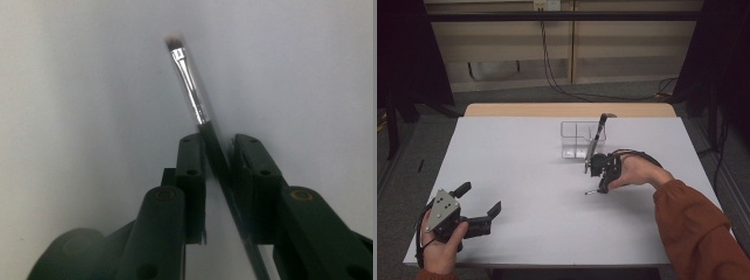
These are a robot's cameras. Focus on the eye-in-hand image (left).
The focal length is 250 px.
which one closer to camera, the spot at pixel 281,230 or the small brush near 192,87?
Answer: spot at pixel 281,230
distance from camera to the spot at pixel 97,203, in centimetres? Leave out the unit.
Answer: 11.7
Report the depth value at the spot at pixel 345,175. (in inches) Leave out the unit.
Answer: 4.2
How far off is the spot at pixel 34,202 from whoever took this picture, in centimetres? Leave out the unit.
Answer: 11.9
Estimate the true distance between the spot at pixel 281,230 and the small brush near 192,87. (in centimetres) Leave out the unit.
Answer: 6.2
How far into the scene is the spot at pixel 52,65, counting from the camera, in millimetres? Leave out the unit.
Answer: 104
